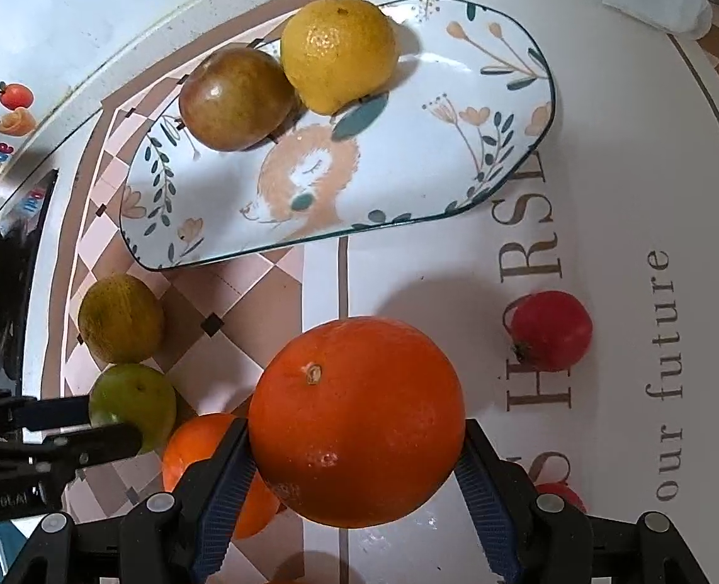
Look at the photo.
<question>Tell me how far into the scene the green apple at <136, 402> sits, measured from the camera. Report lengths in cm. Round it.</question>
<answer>It's 18 centimetres away.</answer>
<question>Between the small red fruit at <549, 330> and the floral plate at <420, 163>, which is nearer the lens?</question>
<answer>It's the small red fruit.</answer>
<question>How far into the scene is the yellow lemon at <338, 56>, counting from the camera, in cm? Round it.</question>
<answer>16 centimetres.</answer>
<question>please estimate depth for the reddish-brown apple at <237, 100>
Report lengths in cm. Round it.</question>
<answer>Looks like 18 centimetres.</answer>
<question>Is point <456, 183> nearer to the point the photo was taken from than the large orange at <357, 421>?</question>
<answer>no</answer>
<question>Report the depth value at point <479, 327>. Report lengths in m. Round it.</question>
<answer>It's roughly 0.16 metres from the lens.</answer>
